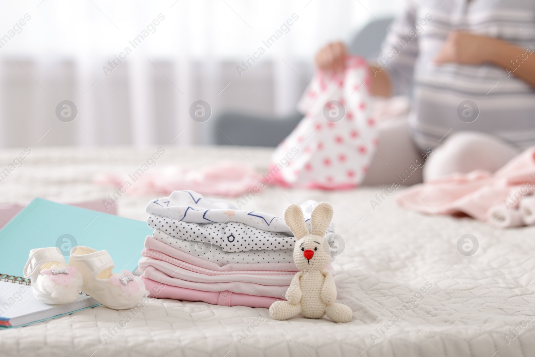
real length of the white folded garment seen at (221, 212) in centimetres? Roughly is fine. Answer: 20
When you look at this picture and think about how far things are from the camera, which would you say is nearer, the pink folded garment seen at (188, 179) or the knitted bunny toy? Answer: knitted bunny toy
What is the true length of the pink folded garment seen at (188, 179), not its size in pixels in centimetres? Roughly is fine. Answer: 33
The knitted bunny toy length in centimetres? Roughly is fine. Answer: 11
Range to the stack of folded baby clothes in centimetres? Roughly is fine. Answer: 71
